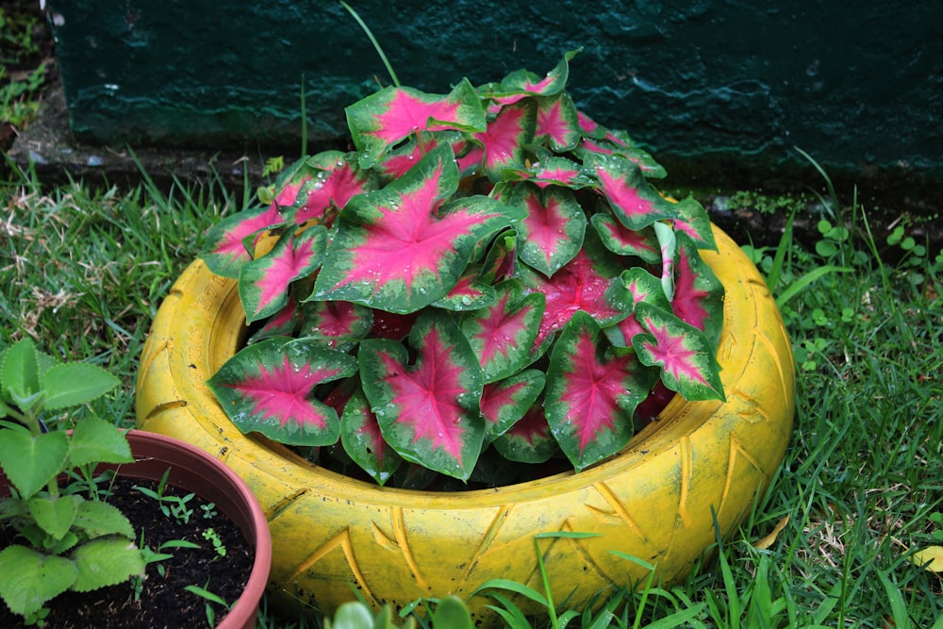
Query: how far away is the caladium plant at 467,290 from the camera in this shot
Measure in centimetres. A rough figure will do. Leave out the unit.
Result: 131
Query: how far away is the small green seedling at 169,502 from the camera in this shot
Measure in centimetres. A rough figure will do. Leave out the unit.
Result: 124
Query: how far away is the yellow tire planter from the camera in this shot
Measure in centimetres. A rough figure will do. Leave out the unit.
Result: 123
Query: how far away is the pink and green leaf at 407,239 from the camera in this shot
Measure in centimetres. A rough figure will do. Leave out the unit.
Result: 130
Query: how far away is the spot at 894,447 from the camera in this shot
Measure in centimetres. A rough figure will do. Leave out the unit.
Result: 150
